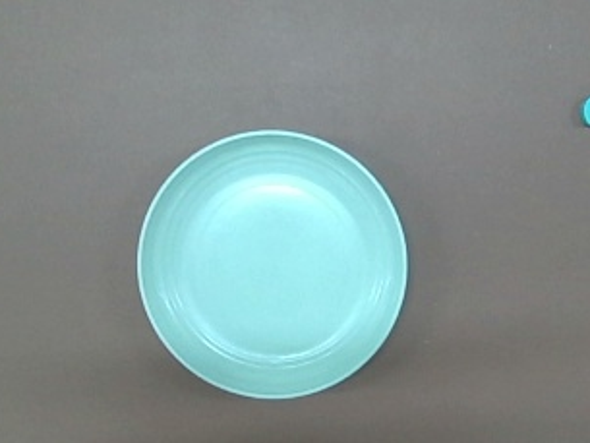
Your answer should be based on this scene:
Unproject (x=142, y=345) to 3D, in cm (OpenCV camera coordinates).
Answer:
(-11.8, 9.6, 57.9)

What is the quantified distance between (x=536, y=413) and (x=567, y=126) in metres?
0.223

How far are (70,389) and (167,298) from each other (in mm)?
112

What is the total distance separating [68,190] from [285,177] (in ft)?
0.538

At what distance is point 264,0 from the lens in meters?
0.564

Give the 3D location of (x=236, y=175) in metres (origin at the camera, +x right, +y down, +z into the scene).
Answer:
(-0.043, -0.034, 0.564)

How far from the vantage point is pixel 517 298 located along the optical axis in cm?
57.1

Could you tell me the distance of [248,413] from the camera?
0.580 metres

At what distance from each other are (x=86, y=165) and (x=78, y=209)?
34 millimetres

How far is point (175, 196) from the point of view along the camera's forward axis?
0.553 metres

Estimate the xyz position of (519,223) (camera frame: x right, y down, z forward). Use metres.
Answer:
(0.171, 0.002, 0.568)

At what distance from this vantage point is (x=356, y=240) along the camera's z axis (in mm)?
564

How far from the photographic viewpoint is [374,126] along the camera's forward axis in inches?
22.33

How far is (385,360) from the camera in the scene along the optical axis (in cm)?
57.6

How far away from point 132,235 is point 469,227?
256mm

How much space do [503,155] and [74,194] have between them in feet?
1.067

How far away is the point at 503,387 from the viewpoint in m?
0.575

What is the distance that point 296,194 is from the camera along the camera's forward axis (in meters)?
0.565
